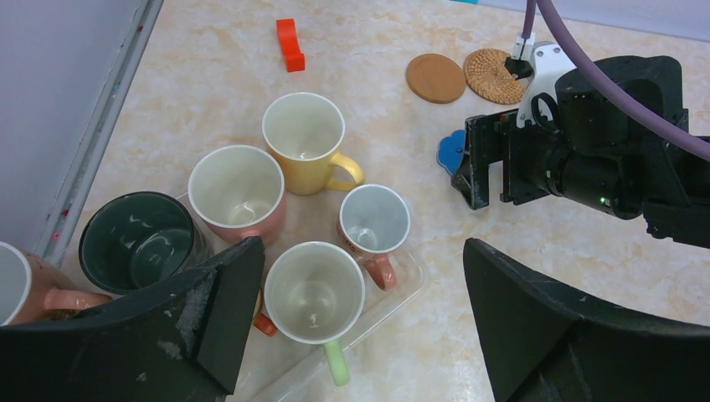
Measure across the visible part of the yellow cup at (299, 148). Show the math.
True size ≈ 7.2 cm
Edges: (275, 158), (344, 132)
Apparent size = sqrt((344 - 275)^2 + (158 - 132)^2) = 74 px
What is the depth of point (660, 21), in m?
0.651
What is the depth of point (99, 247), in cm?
31.0
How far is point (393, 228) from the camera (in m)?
0.369
